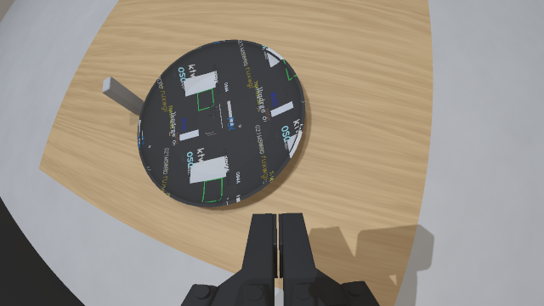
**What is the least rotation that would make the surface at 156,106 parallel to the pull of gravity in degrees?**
61

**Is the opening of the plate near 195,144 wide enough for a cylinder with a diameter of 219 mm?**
no

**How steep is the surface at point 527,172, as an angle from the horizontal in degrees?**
0

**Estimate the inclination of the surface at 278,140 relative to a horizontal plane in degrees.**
25

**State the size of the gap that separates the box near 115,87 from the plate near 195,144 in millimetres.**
11

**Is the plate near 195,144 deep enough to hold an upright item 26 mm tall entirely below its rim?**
no

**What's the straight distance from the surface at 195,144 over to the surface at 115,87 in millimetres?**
85

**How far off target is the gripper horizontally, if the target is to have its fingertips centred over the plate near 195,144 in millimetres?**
101

